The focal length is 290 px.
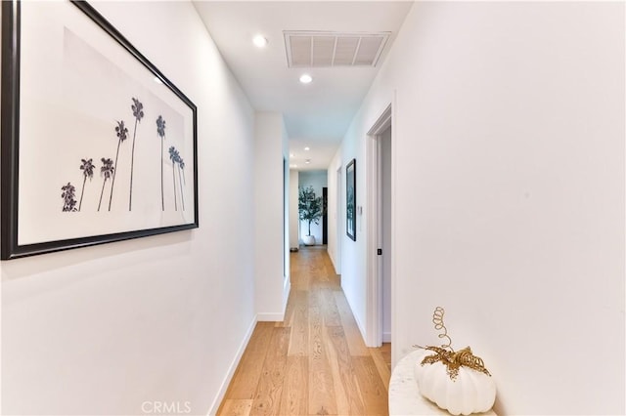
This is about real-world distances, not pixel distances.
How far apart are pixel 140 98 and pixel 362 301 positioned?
265 cm

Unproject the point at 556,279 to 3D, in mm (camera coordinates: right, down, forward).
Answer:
(552, 163, 652)

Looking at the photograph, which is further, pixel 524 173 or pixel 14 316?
pixel 524 173

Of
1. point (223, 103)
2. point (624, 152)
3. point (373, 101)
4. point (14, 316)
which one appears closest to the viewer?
point (624, 152)

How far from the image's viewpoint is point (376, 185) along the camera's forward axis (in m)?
2.69

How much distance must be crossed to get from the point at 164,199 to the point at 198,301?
69 centimetres

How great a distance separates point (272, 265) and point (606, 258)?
9.98ft

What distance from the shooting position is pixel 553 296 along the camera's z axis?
662 mm

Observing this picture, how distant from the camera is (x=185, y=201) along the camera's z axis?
1.40 metres

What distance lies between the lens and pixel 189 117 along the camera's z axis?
1.46 m

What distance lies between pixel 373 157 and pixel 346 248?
186 cm

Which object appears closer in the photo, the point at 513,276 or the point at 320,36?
the point at 513,276

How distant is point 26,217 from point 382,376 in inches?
93.6

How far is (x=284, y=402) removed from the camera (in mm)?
1941

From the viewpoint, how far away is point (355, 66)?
7.29ft

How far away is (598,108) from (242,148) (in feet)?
8.10

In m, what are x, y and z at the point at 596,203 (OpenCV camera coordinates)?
(0.55, -0.01, 0.56)

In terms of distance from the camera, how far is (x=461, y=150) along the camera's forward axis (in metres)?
1.05

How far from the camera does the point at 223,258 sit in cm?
207

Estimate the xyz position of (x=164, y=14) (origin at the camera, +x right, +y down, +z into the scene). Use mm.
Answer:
(-647, -848, 1253)

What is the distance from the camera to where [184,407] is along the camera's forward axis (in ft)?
4.61

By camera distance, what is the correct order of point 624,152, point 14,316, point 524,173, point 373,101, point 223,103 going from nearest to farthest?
point 624,152 → point 14,316 → point 524,173 → point 223,103 → point 373,101

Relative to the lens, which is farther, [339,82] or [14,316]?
[339,82]
